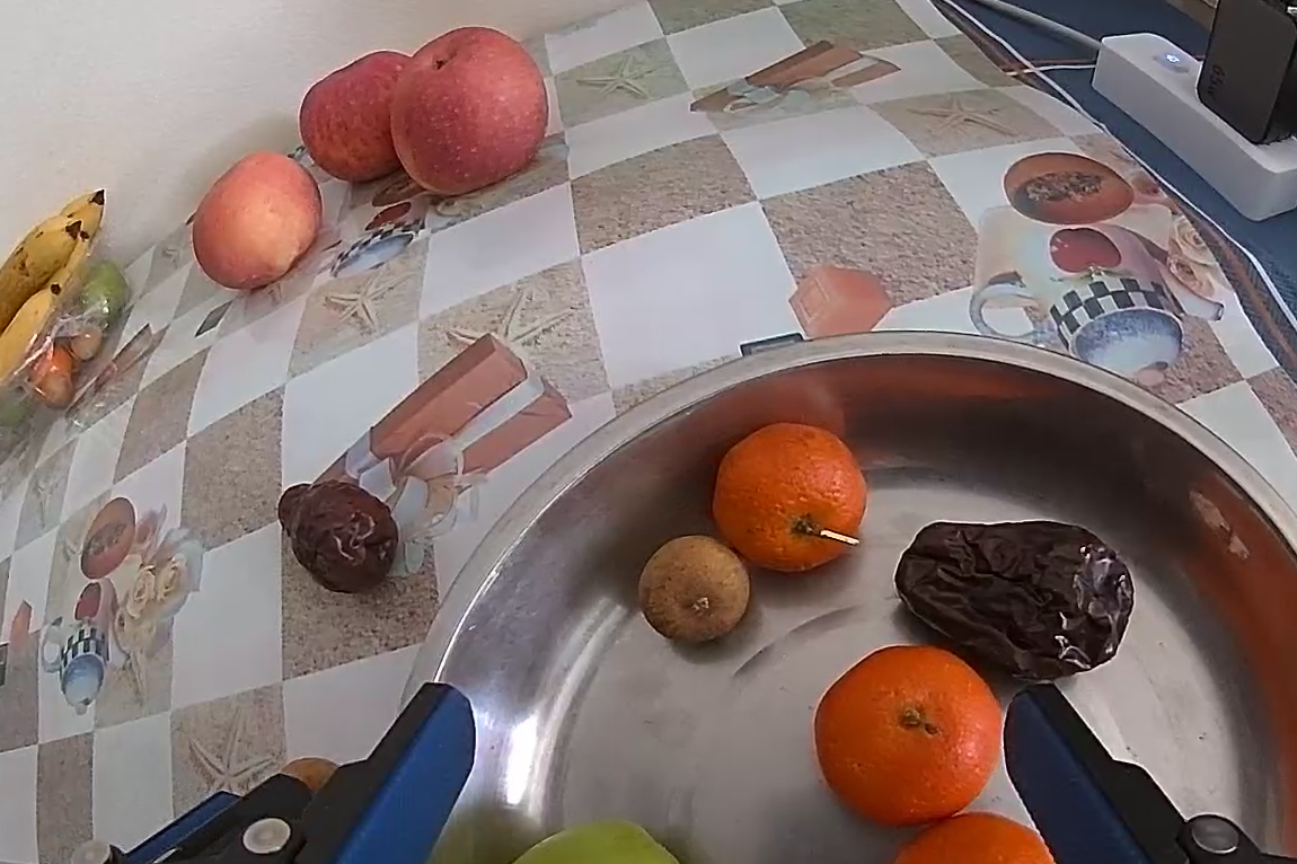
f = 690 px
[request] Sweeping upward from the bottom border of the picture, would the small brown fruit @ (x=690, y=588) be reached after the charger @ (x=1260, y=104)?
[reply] No.
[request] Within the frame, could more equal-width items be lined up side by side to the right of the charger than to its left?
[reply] No.
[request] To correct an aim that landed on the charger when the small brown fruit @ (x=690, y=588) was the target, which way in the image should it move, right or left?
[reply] Left.
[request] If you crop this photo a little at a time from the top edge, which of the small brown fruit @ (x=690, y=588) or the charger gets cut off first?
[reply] The charger.
